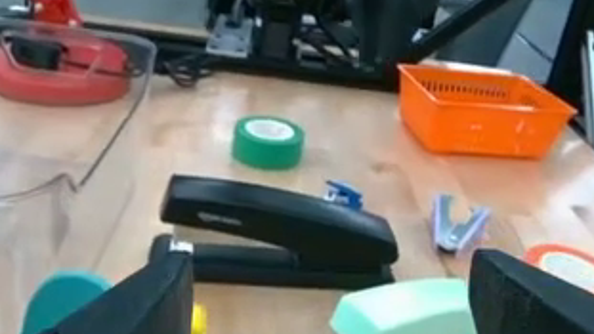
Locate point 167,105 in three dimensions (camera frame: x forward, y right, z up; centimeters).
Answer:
(62.2, -13.2, 6.2)

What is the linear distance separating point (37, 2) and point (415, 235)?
43.5 cm

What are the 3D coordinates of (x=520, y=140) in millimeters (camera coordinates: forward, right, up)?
(614, 218, 26)

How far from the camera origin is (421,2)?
36.3 cm

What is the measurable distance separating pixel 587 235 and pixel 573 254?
65 mm

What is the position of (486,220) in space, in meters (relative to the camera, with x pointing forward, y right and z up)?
(0.472, 0.142, -0.040)

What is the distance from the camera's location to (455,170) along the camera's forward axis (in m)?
0.58

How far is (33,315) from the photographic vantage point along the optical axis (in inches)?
7.88

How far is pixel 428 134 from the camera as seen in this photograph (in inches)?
23.83

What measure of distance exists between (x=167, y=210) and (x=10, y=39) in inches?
13.30

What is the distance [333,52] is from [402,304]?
53.4cm

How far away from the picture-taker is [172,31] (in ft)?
2.68

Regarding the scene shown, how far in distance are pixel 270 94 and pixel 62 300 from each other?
51.3 centimetres

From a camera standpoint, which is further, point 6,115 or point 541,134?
point 541,134

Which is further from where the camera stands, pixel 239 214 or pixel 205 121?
pixel 205 121

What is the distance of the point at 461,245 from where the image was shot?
0.44 m

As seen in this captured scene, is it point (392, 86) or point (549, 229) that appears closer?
point (549, 229)

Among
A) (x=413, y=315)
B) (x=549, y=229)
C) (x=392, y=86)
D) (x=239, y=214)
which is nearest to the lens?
(x=413, y=315)

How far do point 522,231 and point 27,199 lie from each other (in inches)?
15.00

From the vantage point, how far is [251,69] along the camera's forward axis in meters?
0.75

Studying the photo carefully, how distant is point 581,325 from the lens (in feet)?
0.25

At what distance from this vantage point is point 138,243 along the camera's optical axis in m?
0.40

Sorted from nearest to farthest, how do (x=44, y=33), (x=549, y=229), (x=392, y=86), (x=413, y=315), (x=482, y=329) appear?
(x=482, y=329), (x=413, y=315), (x=549, y=229), (x=44, y=33), (x=392, y=86)
